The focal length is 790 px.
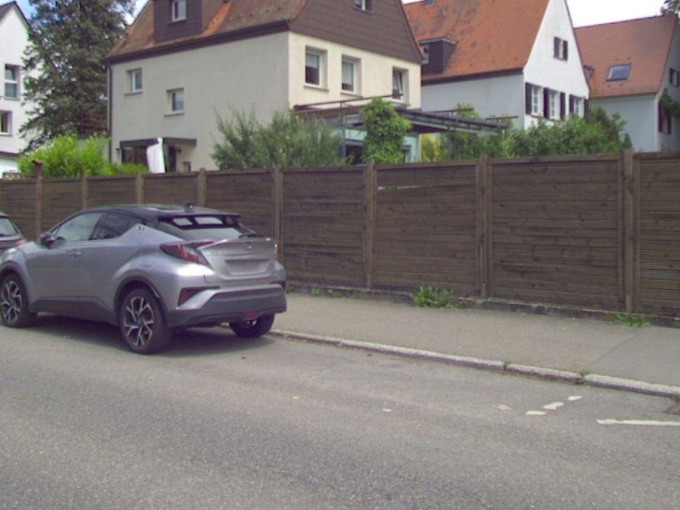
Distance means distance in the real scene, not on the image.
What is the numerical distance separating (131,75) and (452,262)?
21331 mm

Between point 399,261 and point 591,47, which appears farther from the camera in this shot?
point 591,47

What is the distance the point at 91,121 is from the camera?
107 ft

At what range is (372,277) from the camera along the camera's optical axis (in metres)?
11.6

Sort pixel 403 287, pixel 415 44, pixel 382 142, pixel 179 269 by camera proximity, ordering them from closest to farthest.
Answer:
pixel 179 269 → pixel 403 287 → pixel 382 142 → pixel 415 44

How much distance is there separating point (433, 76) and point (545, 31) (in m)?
5.34

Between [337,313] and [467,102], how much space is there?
87.3 feet

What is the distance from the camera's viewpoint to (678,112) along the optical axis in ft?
156

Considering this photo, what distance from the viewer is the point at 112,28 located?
34.2m

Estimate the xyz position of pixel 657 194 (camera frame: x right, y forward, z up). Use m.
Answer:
(3.59, 9.09, 0.68)

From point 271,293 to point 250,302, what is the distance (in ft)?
1.05

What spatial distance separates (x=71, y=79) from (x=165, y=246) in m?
27.4

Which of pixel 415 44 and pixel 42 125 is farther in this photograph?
pixel 42 125

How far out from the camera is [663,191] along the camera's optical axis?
9.06 metres

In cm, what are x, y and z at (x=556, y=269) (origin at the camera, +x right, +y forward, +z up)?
(264, 986, -16)

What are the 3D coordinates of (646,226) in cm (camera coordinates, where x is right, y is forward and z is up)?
(349, 919, 33)

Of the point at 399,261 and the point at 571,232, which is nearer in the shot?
the point at 571,232

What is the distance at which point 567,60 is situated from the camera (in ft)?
124

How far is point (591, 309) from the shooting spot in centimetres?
965

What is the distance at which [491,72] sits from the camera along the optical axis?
34.6 metres

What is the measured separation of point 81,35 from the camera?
33386mm

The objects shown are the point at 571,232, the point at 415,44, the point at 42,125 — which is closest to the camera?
the point at 571,232

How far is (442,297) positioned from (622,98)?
38.3m
